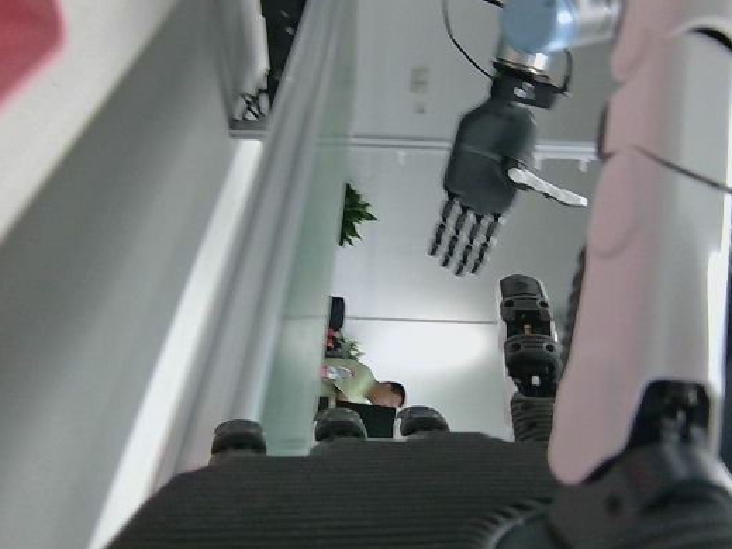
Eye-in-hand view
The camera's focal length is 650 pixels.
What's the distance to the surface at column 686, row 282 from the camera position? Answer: Around 8.1 cm
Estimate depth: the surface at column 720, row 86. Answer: Around 9.3 cm
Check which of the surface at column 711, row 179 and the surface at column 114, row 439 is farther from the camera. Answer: The surface at column 114, row 439
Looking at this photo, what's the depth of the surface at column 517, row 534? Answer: Around 7.8 cm
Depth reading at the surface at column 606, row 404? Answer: Around 7.9 cm
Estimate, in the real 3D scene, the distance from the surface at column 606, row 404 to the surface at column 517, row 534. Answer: Around 1.9 cm
